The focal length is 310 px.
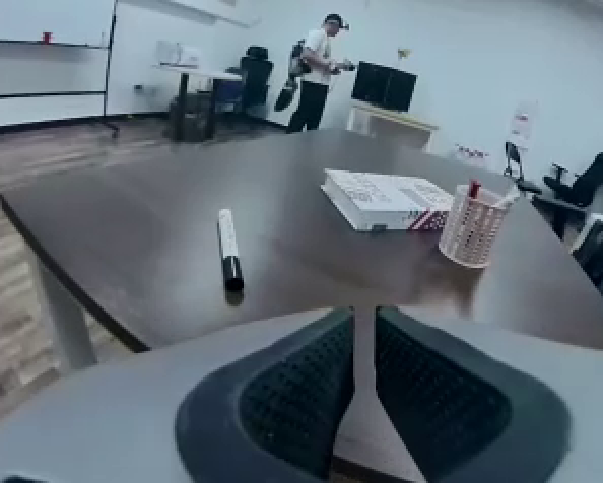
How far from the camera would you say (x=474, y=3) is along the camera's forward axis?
2626mm

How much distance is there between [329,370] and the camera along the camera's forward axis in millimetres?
104

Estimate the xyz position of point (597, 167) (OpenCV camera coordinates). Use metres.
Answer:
(3.572, -0.687, 2.586)

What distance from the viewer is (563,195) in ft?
9.575

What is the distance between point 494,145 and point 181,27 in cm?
431.2

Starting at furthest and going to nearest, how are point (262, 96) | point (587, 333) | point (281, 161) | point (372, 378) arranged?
point (262, 96) > point (281, 161) > point (587, 333) > point (372, 378)

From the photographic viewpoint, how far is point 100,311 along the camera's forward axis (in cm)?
25.7

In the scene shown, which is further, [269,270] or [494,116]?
[494,116]

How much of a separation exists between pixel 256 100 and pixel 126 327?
469.5cm

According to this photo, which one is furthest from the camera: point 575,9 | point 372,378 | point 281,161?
point 575,9

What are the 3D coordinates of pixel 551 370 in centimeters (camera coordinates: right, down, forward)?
(4.7, 2.9, 5.0)

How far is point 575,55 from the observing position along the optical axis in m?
2.300

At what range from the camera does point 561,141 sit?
9.267 ft

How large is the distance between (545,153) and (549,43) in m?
1.440

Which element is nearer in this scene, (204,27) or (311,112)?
(311,112)

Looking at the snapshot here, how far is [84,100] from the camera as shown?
2.664 meters

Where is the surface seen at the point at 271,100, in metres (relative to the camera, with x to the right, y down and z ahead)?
(-0.539, -2.157, 4.461)

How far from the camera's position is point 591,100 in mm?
2424

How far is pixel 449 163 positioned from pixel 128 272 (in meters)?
1.096

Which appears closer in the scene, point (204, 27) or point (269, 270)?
point (269, 270)

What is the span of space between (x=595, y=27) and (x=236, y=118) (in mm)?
5275

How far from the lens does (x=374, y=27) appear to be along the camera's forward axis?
3.338 m

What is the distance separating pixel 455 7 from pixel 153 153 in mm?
3942
